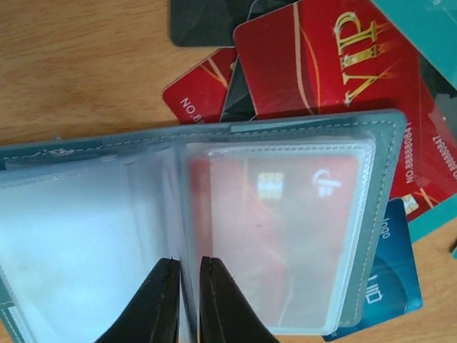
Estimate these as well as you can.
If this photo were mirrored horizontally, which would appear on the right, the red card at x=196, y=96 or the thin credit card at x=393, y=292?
the red card
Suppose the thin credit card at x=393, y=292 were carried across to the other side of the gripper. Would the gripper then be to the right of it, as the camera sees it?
yes
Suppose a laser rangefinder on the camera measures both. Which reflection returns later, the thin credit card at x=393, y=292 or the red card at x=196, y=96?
the thin credit card
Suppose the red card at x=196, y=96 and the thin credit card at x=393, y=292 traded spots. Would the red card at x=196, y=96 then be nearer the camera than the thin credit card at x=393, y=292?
no
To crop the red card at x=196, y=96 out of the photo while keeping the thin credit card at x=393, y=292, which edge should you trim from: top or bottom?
top
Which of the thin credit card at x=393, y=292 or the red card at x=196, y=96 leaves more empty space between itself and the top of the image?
the thin credit card
